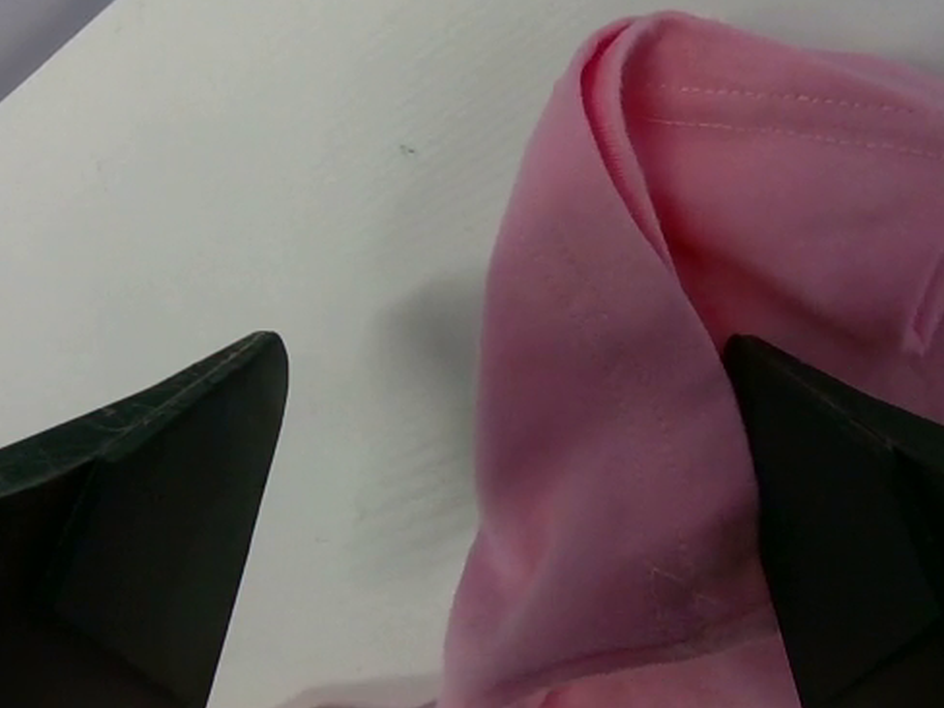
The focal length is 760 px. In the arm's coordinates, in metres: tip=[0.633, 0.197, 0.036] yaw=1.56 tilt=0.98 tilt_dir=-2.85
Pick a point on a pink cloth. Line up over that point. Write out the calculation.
Pink cloth: at (724, 182)
Where the gripper would land: (526, 332)
Gap right in the picture: about 0.044 m
Gap up in the picture: about 0.029 m
Picture right, in the arm's axes = (cos(yaw), sin(yaw)) = (cos(1.56), sin(1.56)) = (0.011, 1.000)
Picture up, in the arm's axes = (-sin(yaw), cos(yaw)) = (-1.000, 0.011)
Move = gap right * picture right + gap up * picture up = 0.044 * (0.011, 1.000) + 0.029 * (-1.000, 0.011) = (-0.029, 0.044) m
Goal = tip + move = (0.633, 0.197) + (-0.029, 0.044) = (0.604, 0.241) m
Distance to move = sqrt((-0.029)^2 + 0.044^2) = 0.053 m
Already lined up (within 0.02 m)? 0.053 >= 0.02, so no
